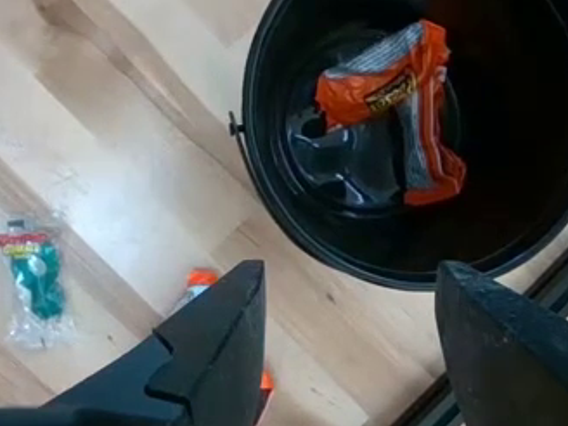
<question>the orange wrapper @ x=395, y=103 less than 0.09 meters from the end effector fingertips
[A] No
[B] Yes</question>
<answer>[A]</answer>
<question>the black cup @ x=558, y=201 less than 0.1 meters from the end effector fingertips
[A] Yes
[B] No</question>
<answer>[B]</answer>
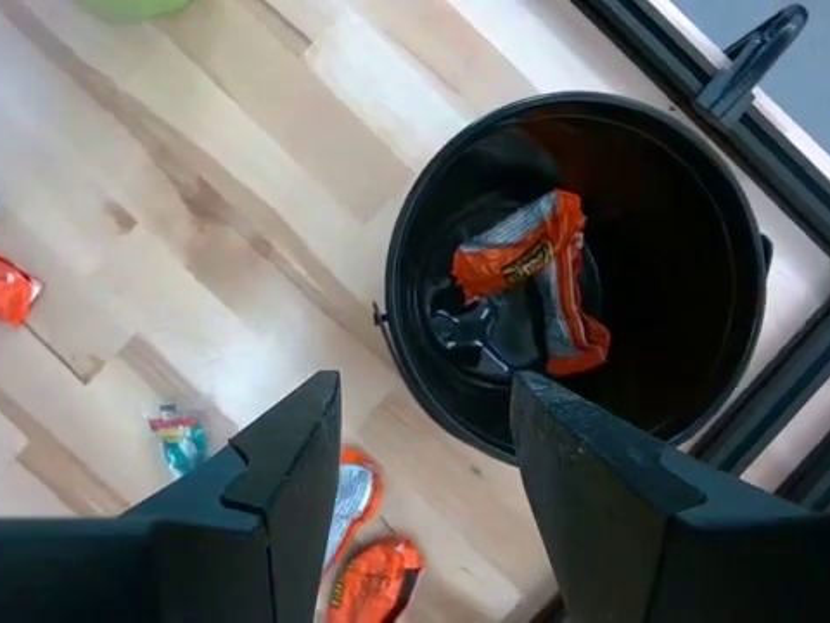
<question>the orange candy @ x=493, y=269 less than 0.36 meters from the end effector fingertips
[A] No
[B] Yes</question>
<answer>[B]</answer>
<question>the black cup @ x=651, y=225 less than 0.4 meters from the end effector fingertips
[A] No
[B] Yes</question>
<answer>[B]</answer>
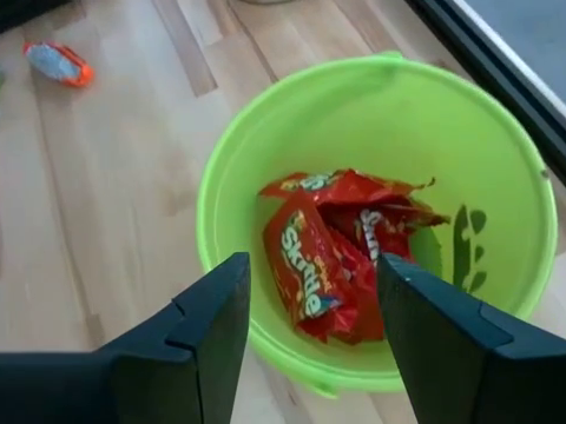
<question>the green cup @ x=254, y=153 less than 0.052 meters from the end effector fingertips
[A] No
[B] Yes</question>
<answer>[A]</answer>
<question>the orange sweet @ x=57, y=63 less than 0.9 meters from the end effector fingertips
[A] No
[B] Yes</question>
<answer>[B]</answer>
